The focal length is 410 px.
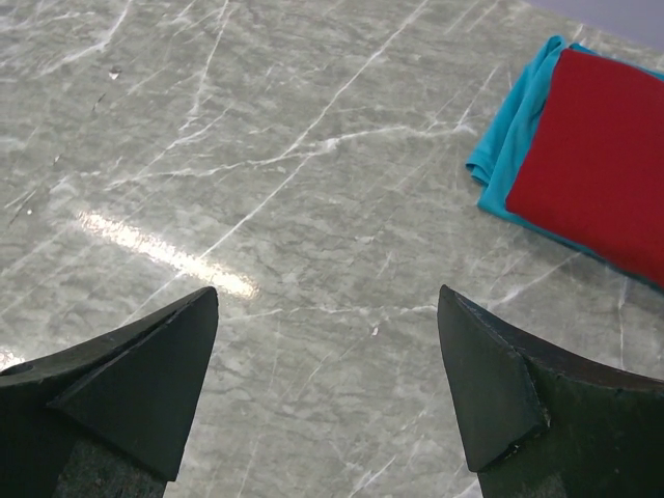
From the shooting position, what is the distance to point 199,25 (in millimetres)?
437

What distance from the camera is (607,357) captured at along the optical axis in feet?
1.174

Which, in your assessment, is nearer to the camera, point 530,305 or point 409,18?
point 530,305

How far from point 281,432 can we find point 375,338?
0.350 feet

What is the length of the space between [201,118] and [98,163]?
0.347ft

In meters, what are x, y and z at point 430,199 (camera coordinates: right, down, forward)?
(0.086, -0.045, 0.392)

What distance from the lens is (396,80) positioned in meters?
0.431

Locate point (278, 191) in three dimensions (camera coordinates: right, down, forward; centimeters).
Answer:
(-5.8, -5.2, 38.5)

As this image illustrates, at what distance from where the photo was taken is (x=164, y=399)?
4.13 inches

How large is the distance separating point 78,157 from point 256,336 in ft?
0.800

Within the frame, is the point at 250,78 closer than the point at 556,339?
No

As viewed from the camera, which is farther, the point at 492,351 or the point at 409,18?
the point at 409,18

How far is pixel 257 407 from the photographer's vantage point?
0.329 meters

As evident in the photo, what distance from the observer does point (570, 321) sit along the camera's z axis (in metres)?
0.366

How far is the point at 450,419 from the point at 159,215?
311 mm

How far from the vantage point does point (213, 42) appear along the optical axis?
432 mm

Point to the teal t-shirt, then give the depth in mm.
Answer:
[498,156], 392 mm

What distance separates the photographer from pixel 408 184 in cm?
39.6
